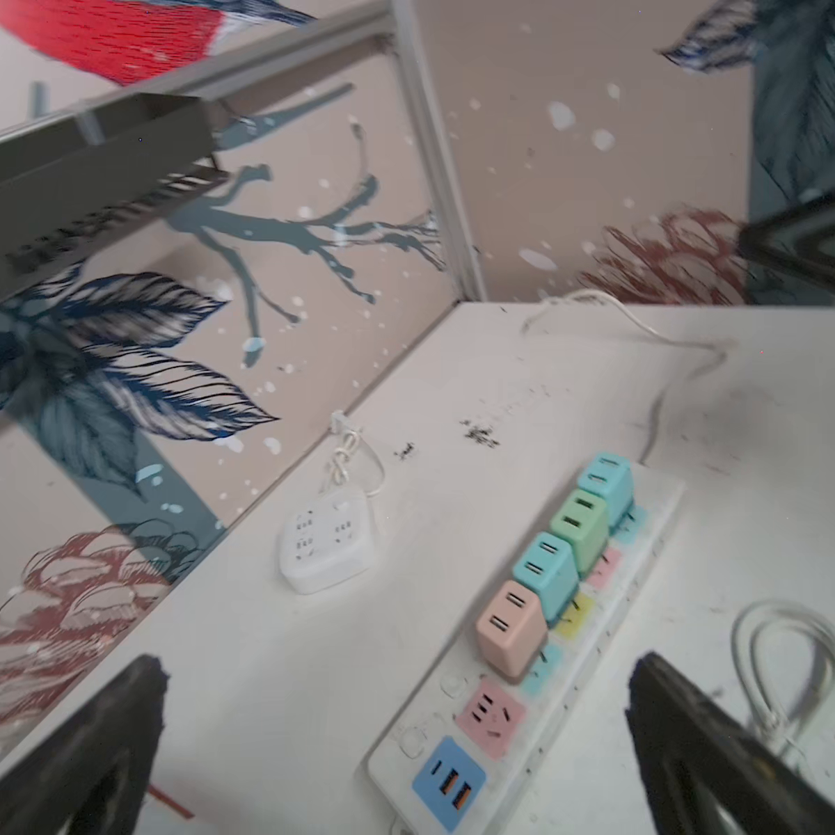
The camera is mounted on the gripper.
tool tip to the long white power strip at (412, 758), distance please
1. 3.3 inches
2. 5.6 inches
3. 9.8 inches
3.
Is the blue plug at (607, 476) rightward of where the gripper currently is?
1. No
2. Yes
2.
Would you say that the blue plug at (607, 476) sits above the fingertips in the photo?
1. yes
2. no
1.
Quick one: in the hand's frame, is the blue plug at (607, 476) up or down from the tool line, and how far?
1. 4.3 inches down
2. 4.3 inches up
1.
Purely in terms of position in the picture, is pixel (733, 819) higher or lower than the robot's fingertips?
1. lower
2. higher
1.
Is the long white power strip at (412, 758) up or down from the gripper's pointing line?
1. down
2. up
1.
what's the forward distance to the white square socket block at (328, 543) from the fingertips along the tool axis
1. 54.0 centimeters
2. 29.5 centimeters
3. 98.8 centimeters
2.
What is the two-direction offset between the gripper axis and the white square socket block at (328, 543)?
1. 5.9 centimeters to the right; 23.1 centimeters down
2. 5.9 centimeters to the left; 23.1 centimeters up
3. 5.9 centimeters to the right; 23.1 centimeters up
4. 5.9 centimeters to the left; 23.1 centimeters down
4.
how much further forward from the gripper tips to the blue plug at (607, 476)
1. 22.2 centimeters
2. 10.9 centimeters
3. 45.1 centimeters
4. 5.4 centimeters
1.
